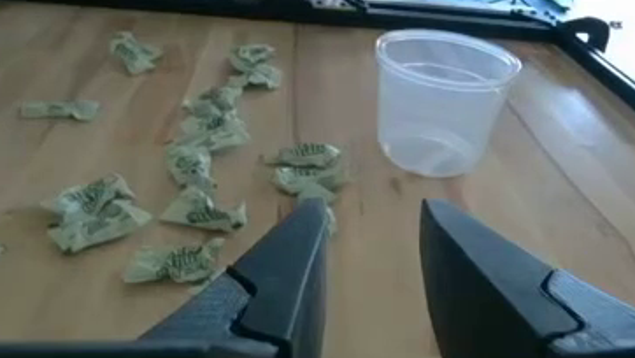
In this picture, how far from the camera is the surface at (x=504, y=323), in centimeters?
about 7.0 centimeters
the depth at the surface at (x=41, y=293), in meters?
about 0.295 meters
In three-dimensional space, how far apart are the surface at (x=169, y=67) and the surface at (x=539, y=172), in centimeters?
about 35.3 centimeters
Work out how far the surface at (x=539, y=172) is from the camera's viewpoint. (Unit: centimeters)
about 44.6 centimeters
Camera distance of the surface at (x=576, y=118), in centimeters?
about 53.8 centimeters
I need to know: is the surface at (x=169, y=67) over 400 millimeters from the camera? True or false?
true
